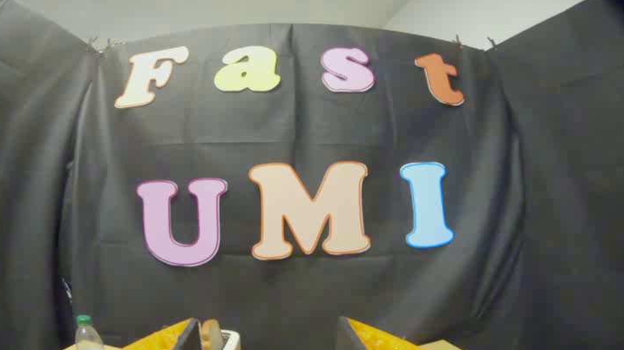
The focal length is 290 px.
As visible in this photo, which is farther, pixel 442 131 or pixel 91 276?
pixel 442 131

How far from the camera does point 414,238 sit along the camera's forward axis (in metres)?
0.808

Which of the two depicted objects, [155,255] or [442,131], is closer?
[155,255]

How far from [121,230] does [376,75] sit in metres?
1.063

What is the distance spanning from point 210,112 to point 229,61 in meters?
0.269

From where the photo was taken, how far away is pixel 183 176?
814mm

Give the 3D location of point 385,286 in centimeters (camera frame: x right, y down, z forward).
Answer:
(22.8, 36.9, 76.6)

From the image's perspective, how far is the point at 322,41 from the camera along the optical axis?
1.022 meters

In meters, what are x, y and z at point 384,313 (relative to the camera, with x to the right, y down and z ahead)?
(0.233, 0.464, 0.740)

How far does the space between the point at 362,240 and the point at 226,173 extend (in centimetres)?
46.3

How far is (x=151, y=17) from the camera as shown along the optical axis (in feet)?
5.152

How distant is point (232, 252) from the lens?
29.85 inches

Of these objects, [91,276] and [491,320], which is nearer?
[91,276]

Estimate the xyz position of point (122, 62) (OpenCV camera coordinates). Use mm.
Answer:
(-786, -604, 951)

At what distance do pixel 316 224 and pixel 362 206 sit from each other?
0.150 m

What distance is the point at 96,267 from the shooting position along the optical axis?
2.248 ft

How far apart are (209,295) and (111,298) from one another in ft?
1.155

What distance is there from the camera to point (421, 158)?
35.02 inches

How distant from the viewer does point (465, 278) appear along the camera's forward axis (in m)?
0.766

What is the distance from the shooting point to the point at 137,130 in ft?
2.789

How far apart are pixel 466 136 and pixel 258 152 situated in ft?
2.400
